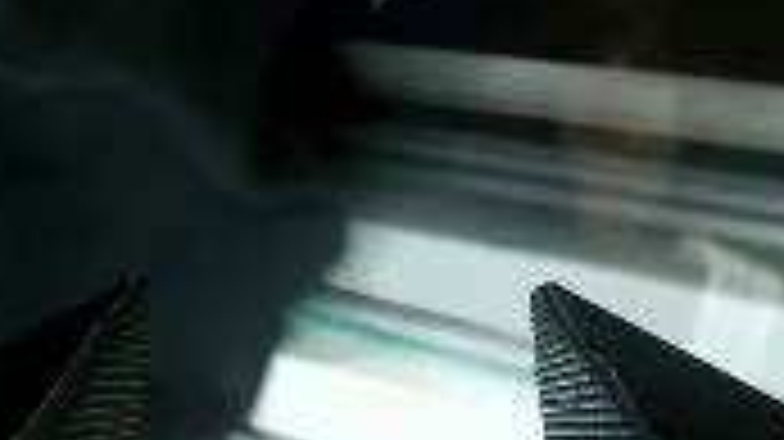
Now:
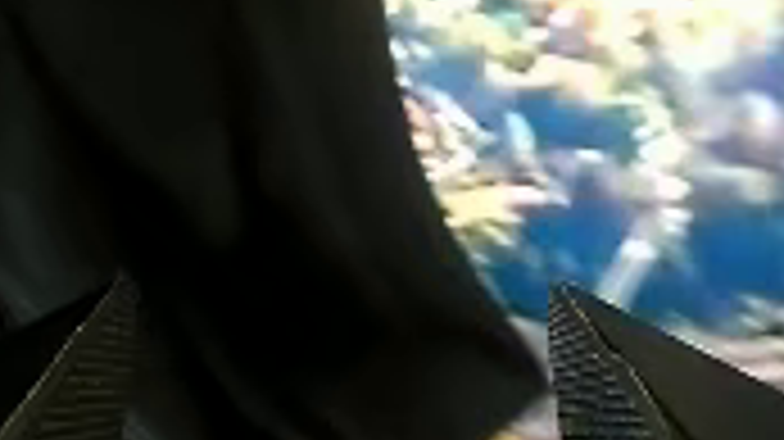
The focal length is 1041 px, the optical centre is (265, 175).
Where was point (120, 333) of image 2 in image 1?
on the gripper
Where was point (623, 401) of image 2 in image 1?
on the gripper
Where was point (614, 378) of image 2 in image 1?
on the gripper
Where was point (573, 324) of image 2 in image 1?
on the gripper
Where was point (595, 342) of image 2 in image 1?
on the gripper
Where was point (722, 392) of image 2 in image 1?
on the gripper
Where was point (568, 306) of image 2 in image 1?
on the gripper
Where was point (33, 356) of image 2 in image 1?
on the gripper
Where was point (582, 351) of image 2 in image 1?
on the gripper
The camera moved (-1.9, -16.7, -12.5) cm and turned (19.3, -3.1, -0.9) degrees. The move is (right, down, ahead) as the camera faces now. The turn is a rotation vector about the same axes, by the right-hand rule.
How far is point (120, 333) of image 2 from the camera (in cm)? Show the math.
Same point in image 1: it moves with the camera, so can't triangulate
Estimated depth ≈ 15.6 cm
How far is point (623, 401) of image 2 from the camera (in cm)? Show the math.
Same point in image 1: it moves with the camera, so can't triangulate
Estimated depth ≈ 13.5 cm
